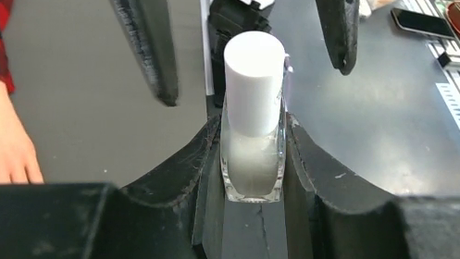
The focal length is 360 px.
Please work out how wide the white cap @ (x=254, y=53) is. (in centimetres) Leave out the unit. 1.5
